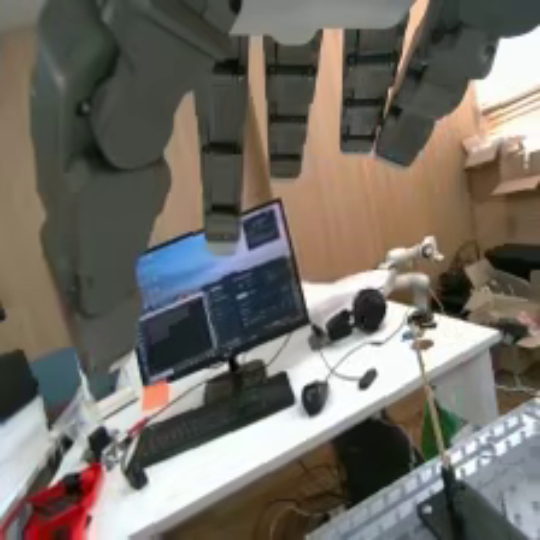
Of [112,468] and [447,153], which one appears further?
[447,153]

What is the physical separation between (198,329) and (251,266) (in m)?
0.226

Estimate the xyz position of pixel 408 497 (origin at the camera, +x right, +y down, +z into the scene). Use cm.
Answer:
(17.4, 22.2, 42.2)

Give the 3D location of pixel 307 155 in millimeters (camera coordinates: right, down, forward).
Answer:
(279, -707, 2730)

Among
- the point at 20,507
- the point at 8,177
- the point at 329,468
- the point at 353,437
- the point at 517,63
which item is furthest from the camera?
the point at 517,63

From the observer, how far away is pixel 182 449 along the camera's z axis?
0.833 metres

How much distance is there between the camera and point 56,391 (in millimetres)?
2276

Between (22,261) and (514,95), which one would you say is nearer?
(22,261)

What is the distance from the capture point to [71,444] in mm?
1211

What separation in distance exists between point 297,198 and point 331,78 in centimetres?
82.8

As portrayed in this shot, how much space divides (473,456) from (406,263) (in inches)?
103.14

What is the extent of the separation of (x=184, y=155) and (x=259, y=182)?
638 mm

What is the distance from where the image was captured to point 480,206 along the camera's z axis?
3.155 metres

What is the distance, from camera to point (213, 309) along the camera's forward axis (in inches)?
41.58

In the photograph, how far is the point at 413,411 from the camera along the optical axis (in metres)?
2.000

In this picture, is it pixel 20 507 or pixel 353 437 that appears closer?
pixel 20 507

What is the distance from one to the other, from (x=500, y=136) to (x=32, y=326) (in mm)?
4114

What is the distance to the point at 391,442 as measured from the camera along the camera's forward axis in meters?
1.062

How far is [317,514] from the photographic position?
1583 millimetres

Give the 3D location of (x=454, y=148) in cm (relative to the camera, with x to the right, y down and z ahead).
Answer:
(174.2, -87.7, 316.0)

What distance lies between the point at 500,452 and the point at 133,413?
3.579ft

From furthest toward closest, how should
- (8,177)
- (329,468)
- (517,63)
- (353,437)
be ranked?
(517,63)
(8,177)
(329,468)
(353,437)

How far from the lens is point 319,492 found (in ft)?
5.556
